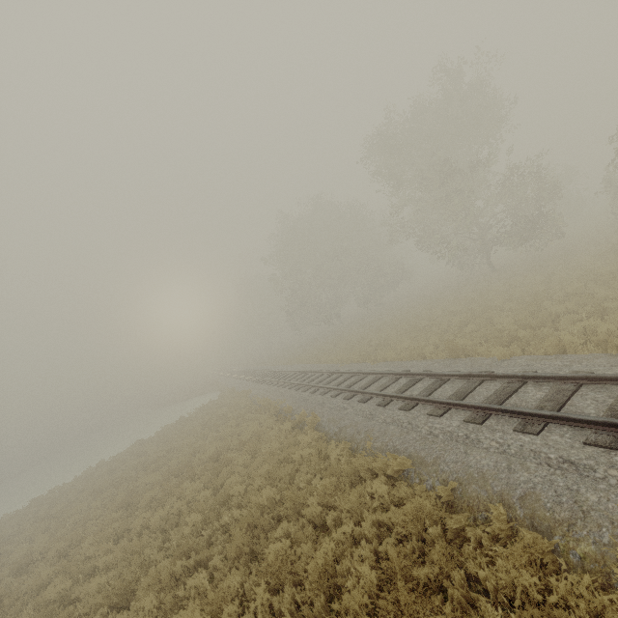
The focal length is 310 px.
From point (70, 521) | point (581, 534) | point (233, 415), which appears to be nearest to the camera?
point (581, 534)

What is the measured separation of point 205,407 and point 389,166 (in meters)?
28.6

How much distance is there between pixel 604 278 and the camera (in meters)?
12.9

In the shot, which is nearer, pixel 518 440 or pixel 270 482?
pixel 518 440

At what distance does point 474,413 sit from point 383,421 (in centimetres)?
295

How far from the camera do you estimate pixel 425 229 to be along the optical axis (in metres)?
29.0

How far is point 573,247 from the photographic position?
21.7m

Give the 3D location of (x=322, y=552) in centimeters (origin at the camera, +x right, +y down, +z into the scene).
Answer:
(24, 445, 564)

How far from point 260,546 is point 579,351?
9.65 meters

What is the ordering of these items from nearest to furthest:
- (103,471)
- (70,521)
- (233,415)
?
1. (70,521)
2. (233,415)
3. (103,471)

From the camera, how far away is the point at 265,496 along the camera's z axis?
8.53 m

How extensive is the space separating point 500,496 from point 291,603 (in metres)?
4.15

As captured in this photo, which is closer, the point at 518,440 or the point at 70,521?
the point at 518,440

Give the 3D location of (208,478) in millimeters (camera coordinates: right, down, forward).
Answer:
(-3998, 6714, 12242)

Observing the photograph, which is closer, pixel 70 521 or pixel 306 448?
pixel 306 448

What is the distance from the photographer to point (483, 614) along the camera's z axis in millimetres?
4195

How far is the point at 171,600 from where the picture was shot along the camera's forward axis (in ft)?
21.6

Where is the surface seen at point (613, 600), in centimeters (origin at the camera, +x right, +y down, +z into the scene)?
(351, 336, 356)

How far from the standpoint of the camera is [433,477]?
21.7 feet

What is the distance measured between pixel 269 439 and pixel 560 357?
1099 cm

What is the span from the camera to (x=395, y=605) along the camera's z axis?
4367 millimetres
